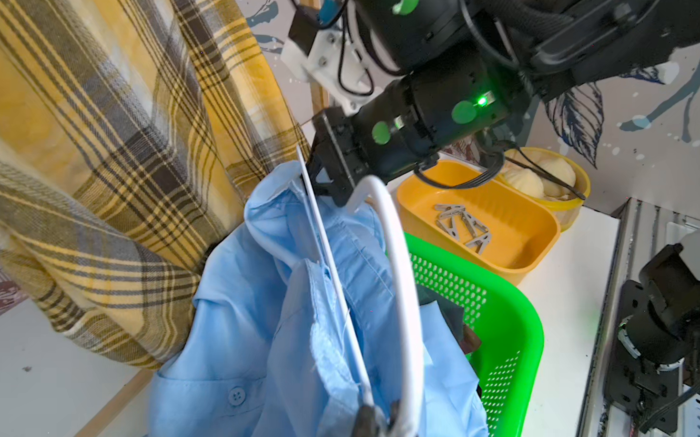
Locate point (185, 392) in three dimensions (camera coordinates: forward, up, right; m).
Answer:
(0.236, -0.118, -0.118)

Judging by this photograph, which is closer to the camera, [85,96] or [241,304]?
[85,96]

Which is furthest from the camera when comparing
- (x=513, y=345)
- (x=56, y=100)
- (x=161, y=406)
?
(x=513, y=345)

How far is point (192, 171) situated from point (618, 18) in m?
0.327

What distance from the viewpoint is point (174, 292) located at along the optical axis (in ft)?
0.813

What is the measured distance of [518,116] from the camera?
7.34 inches

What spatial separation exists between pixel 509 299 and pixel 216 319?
0.303 meters

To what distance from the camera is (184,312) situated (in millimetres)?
260

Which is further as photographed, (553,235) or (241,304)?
(553,235)

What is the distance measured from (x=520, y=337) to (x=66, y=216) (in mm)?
382

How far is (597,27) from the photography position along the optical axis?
146mm

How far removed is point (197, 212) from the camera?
0.324 metres

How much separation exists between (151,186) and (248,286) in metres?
0.108

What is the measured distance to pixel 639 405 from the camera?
337mm

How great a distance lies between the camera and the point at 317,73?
10.48 inches

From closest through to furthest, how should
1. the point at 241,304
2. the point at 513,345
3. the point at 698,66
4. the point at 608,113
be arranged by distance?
the point at 241,304
the point at 513,345
the point at 698,66
the point at 608,113

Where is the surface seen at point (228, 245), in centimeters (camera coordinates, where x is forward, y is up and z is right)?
(30.1, -2.4, -11.0)

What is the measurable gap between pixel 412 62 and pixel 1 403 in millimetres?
565

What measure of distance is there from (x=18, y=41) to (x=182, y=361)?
19.6 centimetres

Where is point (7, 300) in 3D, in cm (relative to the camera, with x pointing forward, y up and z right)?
(50.9, -11.6, -50.3)

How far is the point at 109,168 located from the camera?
0.243 m

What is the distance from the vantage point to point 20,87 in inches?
6.71

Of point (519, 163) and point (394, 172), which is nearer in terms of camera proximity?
point (394, 172)
